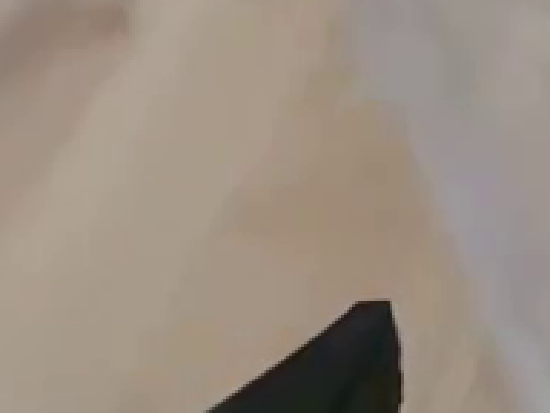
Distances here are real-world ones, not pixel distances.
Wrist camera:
* **distance between the spot at pixel (x=411, y=70) and the spot at pixel (x=156, y=41):** 6.8 centimetres
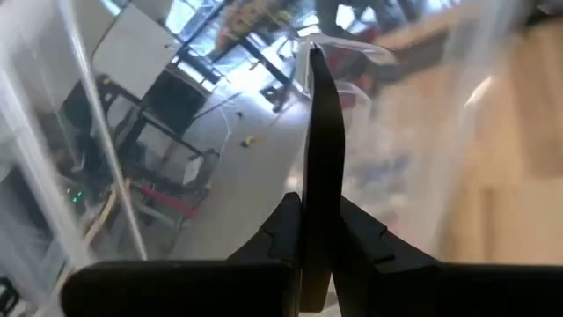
* **distance between the spot at pixel (x=535, y=216) and the spot at pixel (x=513, y=182):** 5.0 centimetres
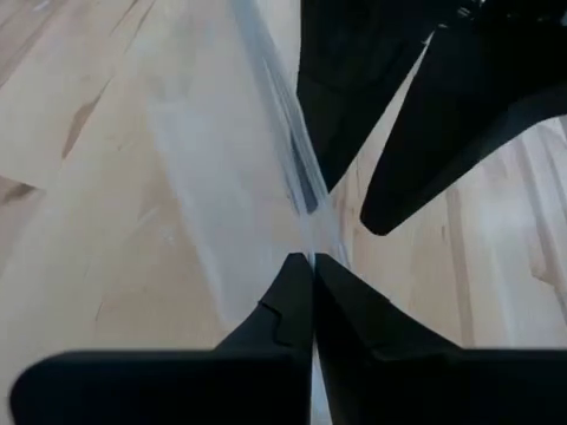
* **distance between the spot at pixel (x=158, y=215) and the spot at pixel (x=4, y=72):** 11.4 centimetres
